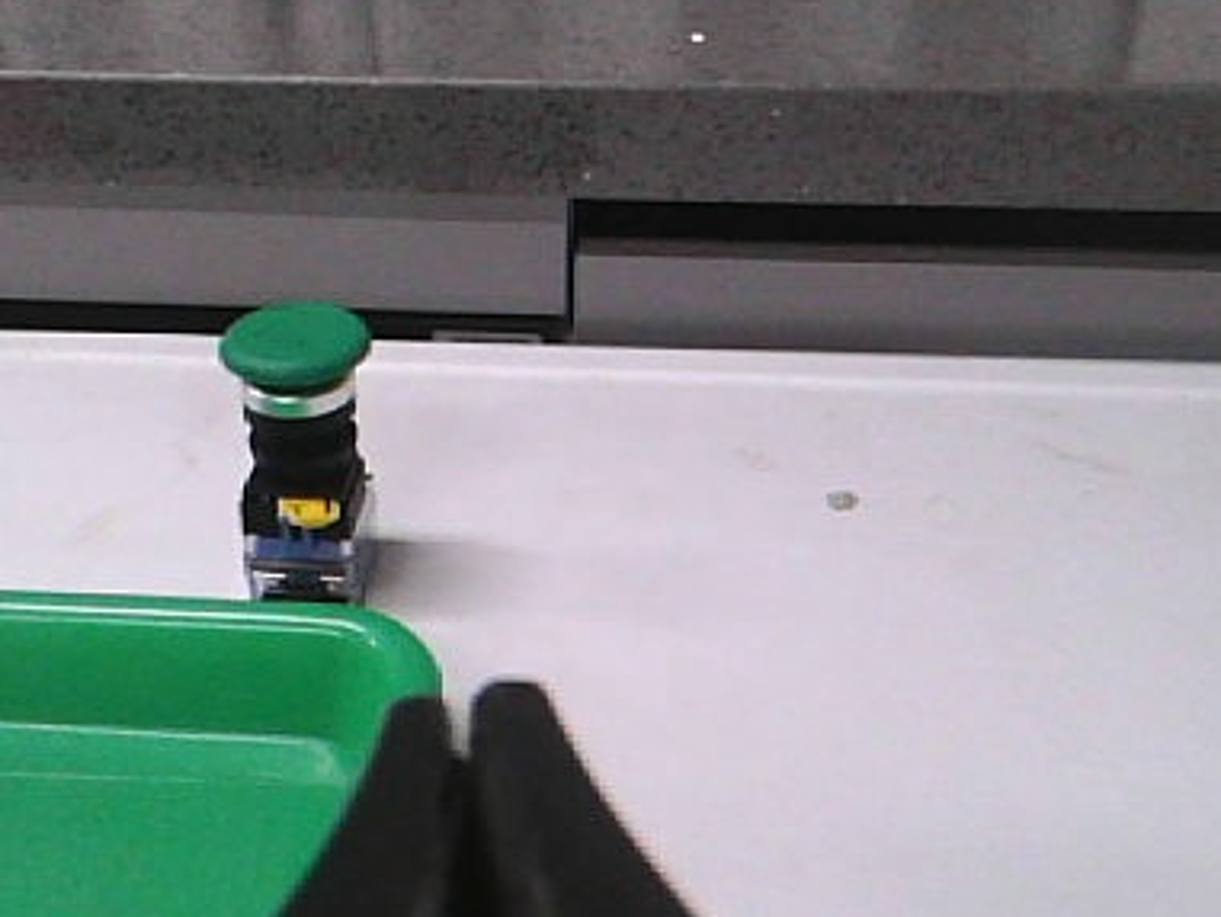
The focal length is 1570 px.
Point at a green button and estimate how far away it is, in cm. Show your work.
Pixel: (293, 351)
Endpoints: (222, 347), (366, 347)
Size in the image = 366 − 222 = 144 px
Real size ≈ 3.6 cm
Depth = focal length × real size / size in the image = 1570 × 3.6 / 144 = 39.2 cm
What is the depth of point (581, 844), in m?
0.089
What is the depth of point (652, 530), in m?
0.451
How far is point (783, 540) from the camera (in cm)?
44.5
